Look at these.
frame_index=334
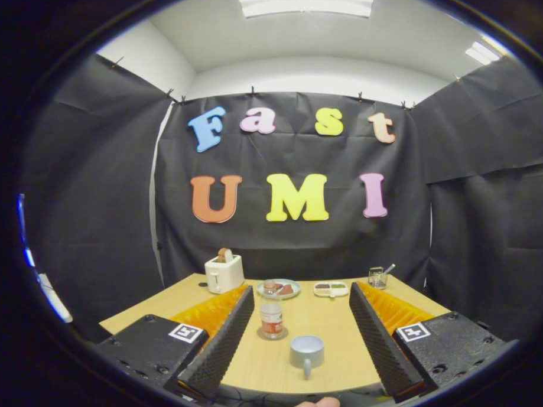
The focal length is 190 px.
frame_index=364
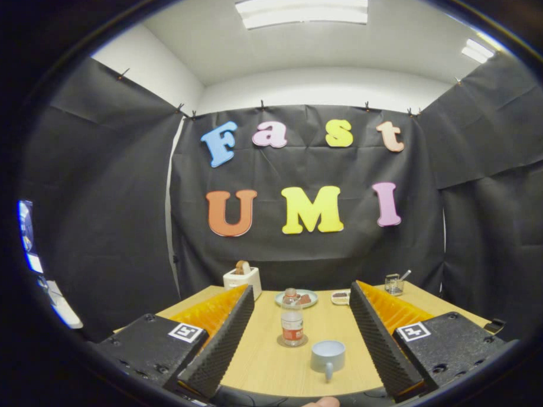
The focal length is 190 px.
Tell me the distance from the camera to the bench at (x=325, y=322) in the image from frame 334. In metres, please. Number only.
0.48
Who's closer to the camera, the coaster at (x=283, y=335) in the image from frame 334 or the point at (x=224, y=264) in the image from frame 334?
coaster at (x=283, y=335) in the image from frame 334
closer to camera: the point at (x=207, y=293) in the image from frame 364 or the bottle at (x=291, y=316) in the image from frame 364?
bottle at (x=291, y=316) in the image from frame 364
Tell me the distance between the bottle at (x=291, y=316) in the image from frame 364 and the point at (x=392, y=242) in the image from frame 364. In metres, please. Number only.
0.86
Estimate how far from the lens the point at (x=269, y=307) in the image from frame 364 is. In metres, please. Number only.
0.69
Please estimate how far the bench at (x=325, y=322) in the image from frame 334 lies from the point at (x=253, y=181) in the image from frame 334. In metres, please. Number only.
0.87
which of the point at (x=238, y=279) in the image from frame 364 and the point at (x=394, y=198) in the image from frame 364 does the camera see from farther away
point at (x=394, y=198) in the image from frame 364
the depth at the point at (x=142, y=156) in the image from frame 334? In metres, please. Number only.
0.97
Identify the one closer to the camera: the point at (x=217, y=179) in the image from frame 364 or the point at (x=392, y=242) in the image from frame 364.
point at (x=392, y=242) in the image from frame 364
